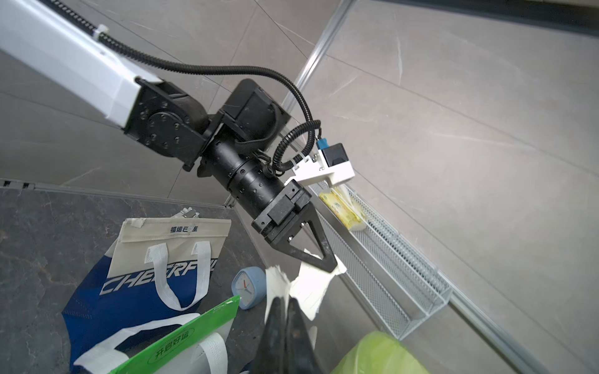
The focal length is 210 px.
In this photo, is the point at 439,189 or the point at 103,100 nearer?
the point at 103,100

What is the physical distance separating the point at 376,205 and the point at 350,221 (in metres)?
0.14

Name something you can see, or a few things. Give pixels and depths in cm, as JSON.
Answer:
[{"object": "green-lined bin", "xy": [379, 355], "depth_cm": 37.4}, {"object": "takeout receipt", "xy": [307, 285], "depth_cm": 23.6}]

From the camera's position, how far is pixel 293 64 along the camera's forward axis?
81.2 cm

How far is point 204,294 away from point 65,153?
0.57 m

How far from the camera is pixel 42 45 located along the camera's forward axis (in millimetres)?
179

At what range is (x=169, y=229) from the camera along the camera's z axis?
1.132 ft

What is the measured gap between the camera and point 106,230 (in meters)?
0.55

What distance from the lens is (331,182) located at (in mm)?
253

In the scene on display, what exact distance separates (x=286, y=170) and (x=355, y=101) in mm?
567

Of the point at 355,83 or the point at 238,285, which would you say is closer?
the point at 238,285

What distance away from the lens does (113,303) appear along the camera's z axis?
319 mm

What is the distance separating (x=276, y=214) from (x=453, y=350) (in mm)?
544

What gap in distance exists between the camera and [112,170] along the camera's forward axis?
2.233 ft

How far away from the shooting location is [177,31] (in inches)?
22.43

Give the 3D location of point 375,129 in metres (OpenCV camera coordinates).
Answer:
(0.269, -0.167, 0.646)

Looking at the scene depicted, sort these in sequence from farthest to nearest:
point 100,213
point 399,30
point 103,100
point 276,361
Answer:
point 399,30 → point 100,213 → point 103,100 → point 276,361

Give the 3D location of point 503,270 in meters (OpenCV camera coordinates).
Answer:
(0.442, 0.158, 0.430)
